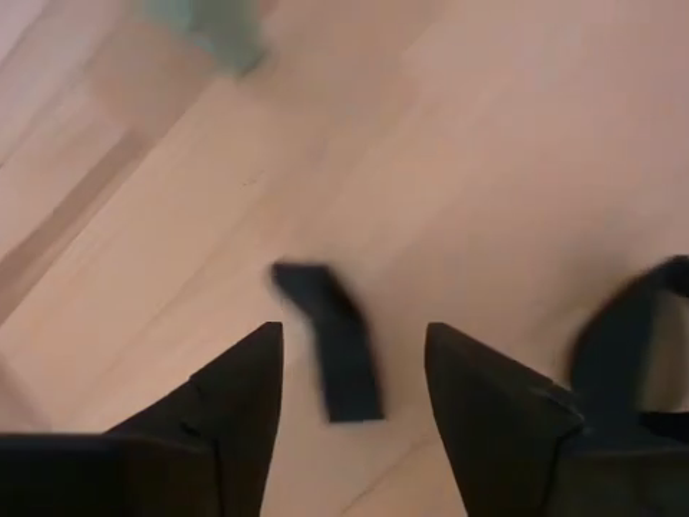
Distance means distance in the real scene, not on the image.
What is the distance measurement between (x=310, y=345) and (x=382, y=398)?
0.097 ft

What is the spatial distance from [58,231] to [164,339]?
6.2 centimetres

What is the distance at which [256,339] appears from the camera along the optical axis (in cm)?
9.3

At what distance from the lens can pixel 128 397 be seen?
16.6 centimetres

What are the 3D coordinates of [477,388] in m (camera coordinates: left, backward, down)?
(-0.023, -0.081, 0.022)

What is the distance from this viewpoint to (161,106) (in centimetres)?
17.1

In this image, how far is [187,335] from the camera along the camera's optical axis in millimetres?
164

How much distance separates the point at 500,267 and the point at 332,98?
0.080 meters

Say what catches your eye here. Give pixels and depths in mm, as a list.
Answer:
- flat black clip [332,345]: 156 mm

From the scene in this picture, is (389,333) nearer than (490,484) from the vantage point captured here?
No

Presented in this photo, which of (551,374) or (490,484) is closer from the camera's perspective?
(490,484)

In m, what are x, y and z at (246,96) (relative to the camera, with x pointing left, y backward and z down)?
(0.036, -0.166, -0.058)

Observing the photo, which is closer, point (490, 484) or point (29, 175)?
point (490, 484)

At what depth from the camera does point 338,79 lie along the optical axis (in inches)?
6.38

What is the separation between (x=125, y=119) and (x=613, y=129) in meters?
0.169

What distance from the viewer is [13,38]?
0.182 metres

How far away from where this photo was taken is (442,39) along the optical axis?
6.22 inches

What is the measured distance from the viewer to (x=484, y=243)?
0.153m
